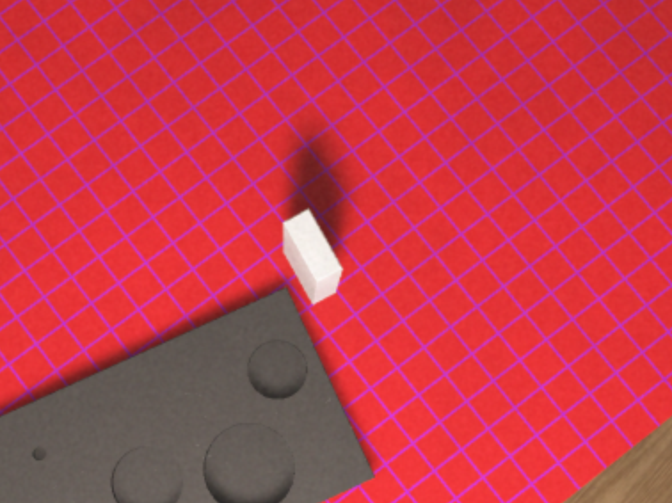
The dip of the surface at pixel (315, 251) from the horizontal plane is 1 degree.
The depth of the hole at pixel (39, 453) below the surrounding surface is 3 millimeters.
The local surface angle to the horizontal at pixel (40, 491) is 0 degrees.
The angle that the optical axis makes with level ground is 77 degrees.
